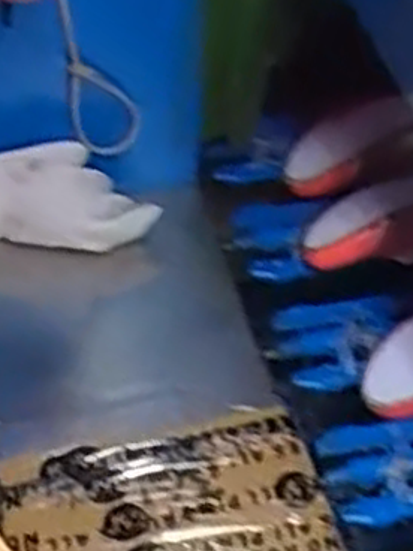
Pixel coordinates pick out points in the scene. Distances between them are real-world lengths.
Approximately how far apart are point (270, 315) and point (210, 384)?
5.73 inches

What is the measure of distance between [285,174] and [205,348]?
0.197 metres

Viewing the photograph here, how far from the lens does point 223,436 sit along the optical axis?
790 millimetres

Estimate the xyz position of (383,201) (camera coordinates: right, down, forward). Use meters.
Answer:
(0.165, -0.068, 0.944)

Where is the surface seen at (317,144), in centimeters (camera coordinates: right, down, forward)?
(11.2, -13.0, 103.0)

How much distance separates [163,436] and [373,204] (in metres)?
0.308

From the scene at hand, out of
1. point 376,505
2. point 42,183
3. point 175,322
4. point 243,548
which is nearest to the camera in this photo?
point 243,548

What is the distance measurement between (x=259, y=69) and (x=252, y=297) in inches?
8.54

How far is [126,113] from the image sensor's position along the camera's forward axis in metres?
0.916

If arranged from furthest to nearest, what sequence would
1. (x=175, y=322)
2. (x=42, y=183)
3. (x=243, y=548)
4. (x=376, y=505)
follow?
(x=175, y=322)
(x=42, y=183)
(x=376, y=505)
(x=243, y=548)

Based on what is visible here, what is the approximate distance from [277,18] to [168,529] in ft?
1.607

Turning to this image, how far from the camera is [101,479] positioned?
2.479ft

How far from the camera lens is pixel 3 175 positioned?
90.2cm

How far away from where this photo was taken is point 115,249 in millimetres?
929

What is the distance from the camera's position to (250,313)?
973 mm

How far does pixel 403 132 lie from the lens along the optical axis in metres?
1.003

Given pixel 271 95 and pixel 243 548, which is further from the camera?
pixel 271 95

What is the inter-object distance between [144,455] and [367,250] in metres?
0.292

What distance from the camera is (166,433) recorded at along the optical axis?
80.3cm

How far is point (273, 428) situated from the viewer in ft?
2.611

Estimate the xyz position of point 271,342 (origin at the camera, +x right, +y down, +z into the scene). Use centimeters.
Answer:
(5.9, 6.0, 90.2)

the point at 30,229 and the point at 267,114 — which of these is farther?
the point at 267,114

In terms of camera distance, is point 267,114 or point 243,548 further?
point 267,114
